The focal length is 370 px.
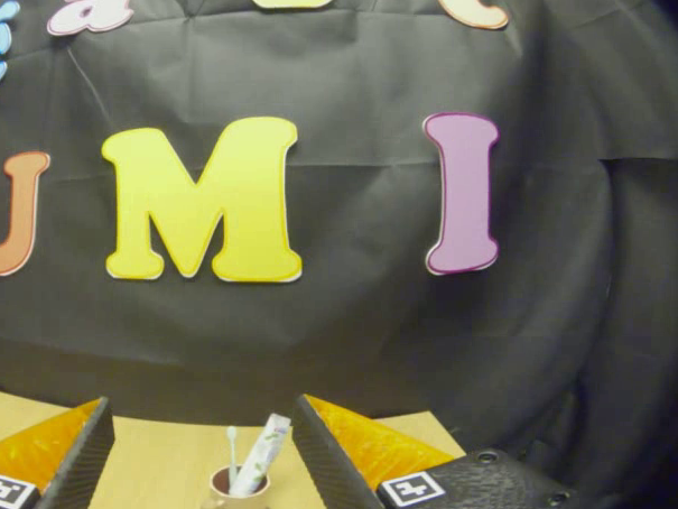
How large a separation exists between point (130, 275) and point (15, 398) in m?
0.45

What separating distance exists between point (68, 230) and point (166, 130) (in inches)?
11.11

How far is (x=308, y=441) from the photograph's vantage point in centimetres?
13.2

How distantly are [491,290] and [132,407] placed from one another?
72.6 cm

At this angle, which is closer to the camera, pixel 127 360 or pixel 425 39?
pixel 127 360

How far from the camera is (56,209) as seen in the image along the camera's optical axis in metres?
0.51

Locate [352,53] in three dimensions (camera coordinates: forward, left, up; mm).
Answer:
(594, -63, 427)

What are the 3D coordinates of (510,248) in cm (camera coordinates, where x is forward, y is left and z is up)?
(63.1, -33.7, 1.1)

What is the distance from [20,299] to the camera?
48.7 centimetres

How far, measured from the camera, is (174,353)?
1.800 ft

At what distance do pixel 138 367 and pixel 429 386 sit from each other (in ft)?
1.83

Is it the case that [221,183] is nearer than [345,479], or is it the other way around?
[345,479]

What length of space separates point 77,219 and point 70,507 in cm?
62.9

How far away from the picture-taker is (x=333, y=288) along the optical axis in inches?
23.06

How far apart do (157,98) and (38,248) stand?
0.41m

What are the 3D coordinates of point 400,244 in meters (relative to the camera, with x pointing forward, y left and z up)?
(0.594, -0.105, 0.017)

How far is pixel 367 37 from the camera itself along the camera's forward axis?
0.60 metres

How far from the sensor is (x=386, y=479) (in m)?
0.09

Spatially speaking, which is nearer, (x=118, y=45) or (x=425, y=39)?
(x=118, y=45)

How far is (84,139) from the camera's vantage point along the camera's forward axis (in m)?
0.51

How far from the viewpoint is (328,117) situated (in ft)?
1.92
